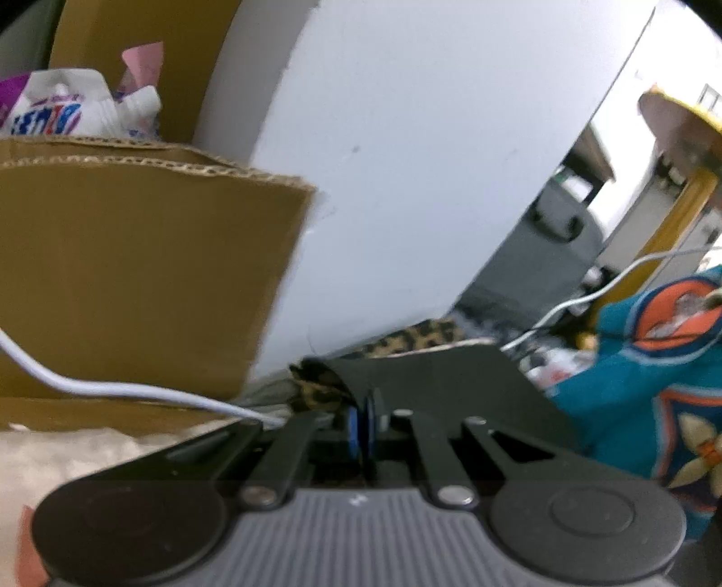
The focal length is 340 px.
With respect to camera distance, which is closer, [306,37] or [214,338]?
[306,37]

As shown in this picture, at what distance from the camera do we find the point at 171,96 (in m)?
0.322

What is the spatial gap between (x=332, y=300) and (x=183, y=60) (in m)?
0.386

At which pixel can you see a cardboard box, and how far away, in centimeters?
[136, 271], 14.5 centimeters

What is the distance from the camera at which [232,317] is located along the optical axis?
7.70 inches

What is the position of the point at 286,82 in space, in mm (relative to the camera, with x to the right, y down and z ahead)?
(-33, -104, 123)

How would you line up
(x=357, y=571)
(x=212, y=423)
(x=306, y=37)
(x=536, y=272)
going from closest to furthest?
(x=357, y=571) → (x=306, y=37) → (x=212, y=423) → (x=536, y=272)

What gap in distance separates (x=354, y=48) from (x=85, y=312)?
203 millimetres

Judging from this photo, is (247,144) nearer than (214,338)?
Yes

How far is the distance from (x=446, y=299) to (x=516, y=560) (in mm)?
299

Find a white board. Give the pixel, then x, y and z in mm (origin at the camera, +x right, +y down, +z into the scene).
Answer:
[406,181], at (30, -81, 195)

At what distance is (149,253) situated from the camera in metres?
0.142

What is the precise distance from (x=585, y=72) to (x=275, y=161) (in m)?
0.249

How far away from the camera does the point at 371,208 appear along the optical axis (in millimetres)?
201

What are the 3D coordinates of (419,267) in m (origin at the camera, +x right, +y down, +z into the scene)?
(0.050, -0.035, 0.267)

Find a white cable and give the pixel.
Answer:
(136,393)

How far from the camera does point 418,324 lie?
0.302 metres

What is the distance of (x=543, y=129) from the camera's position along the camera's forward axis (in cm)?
19.8

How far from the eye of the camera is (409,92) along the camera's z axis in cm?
14.8

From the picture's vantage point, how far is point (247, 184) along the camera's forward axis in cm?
13.7
